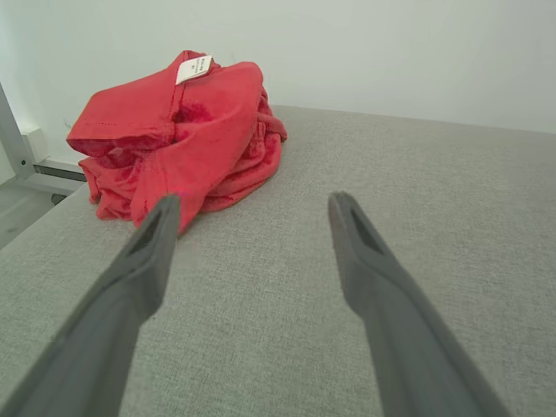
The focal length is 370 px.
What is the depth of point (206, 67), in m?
0.315
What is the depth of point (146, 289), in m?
0.082
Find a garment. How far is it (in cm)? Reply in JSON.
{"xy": [177, 135], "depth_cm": 30.7}
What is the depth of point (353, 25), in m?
0.611
